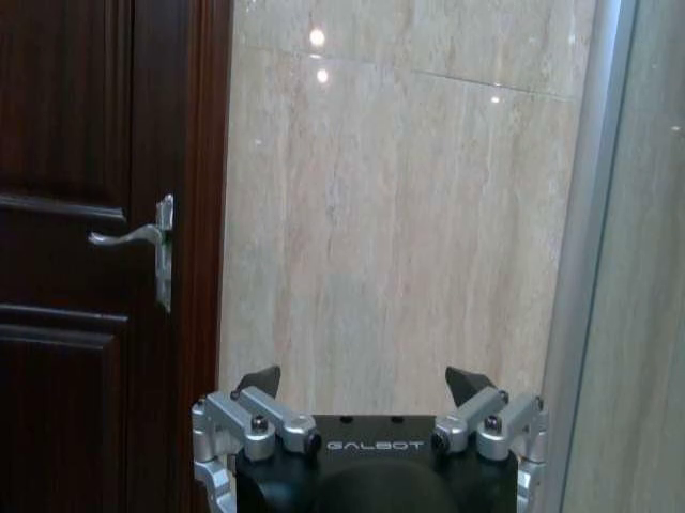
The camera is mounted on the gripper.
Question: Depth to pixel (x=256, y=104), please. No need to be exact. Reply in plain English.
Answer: Pixel (x=256, y=104) lies at roughly 19 inches from the camera.

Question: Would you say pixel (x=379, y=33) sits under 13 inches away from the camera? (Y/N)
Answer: N

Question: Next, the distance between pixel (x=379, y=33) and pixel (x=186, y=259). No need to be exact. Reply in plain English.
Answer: Pixel (x=379, y=33) and pixel (x=186, y=259) sit about 14 inches from each other.

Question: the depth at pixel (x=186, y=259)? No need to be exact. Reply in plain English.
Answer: Pixel (x=186, y=259) sits 19 inches from the camera.

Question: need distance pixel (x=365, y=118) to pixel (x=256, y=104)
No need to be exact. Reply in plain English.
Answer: The Euclidean distance from pixel (x=365, y=118) to pixel (x=256, y=104) measures 6 inches.

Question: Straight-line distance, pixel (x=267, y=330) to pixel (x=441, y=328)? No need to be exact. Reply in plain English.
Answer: Taking depth into account, pixel (x=267, y=330) and pixel (x=441, y=328) are 10 inches apart.

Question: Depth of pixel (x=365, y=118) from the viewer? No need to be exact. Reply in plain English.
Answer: Pixel (x=365, y=118) lies at roughly 19 inches from the camera.

